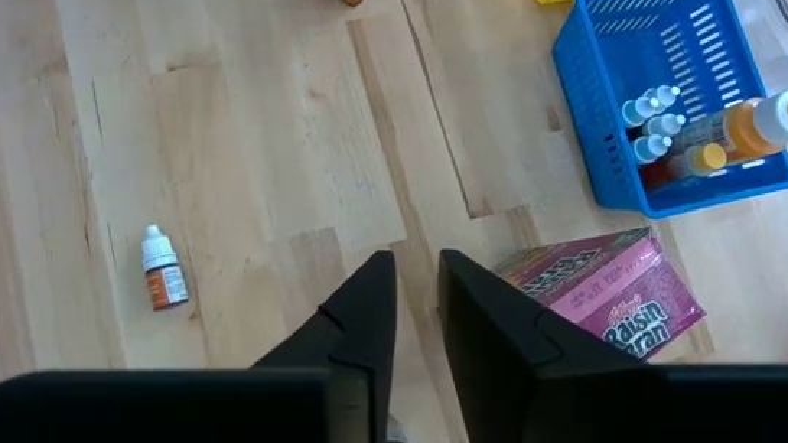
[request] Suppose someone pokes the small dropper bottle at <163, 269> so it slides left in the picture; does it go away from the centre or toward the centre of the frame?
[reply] away from the centre
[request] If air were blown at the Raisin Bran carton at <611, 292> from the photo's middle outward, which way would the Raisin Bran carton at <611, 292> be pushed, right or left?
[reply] right
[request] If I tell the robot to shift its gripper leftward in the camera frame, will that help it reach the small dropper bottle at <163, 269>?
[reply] yes
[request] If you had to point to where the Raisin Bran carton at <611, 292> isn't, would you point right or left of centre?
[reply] left
